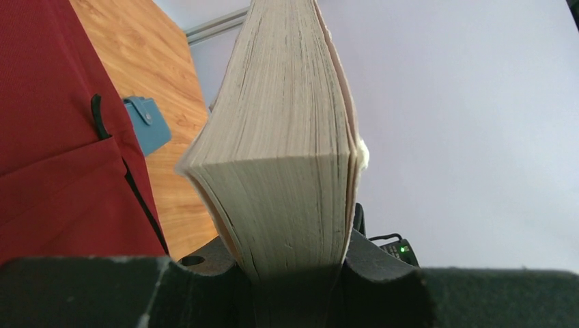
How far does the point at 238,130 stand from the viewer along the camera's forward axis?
6.3cm

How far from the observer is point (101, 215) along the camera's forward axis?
0.267 metres

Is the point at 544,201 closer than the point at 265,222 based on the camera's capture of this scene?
No

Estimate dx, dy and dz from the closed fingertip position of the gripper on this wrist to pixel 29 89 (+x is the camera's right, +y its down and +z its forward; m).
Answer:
(-0.191, -0.074, 0.061)

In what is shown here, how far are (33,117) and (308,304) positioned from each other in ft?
0.792

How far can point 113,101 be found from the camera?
0.317 meters

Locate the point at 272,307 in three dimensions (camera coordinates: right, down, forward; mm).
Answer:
(-6, 39, 82)

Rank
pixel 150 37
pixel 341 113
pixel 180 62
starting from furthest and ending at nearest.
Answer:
pixel 180 62
pixel 150 37
pixel 341 113

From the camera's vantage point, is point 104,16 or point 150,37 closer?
point 104,16

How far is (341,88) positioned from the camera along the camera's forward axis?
2.79 inches

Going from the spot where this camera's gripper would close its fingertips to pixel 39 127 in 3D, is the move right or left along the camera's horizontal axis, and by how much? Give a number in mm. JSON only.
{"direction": "left", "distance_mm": 185}

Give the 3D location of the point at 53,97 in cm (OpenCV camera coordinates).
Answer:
(-18.9, -5.5, 22.9)

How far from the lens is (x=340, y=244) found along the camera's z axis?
0.228 ft

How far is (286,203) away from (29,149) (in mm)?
230

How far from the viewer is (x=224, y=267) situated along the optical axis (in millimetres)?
67

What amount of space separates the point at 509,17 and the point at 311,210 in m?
0.926

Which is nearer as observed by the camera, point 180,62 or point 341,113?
point 341,113

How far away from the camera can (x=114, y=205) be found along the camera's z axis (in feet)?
0.945

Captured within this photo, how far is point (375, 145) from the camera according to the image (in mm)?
749

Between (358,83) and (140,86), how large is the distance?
51.0 cm

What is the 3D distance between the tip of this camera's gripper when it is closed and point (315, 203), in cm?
8.7

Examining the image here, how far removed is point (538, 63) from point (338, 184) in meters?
0.909

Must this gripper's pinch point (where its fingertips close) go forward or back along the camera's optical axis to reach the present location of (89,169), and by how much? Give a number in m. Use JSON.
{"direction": "forward", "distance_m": 0.102}

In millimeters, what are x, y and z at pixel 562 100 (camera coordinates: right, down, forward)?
(642, -160, 699)

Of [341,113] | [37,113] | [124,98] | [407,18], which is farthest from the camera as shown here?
[407,18]

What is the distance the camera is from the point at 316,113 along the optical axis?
66mm

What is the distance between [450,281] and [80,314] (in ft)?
0.130
